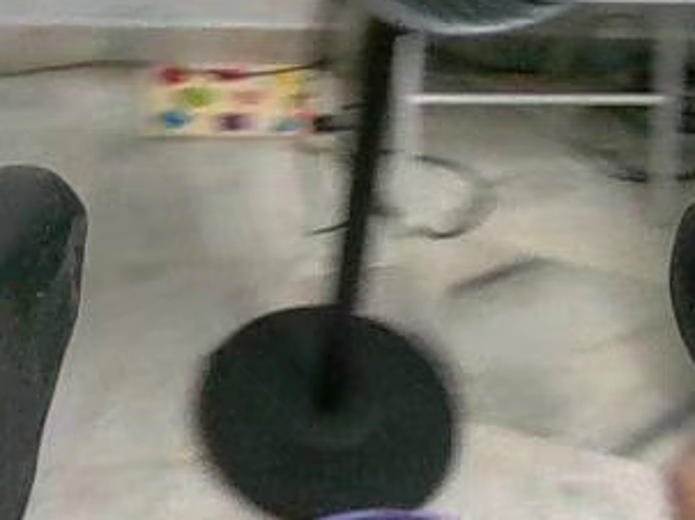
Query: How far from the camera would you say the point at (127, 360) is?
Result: About 105.9 cm
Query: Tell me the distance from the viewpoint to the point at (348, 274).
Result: About 88.6 cm
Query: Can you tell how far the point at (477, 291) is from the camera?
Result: About 121.7 cm
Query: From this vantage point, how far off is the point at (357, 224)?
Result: About 84.5 cm
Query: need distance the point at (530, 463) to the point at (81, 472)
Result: About 47.1 cm
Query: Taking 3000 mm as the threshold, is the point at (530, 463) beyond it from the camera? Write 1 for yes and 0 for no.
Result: 0
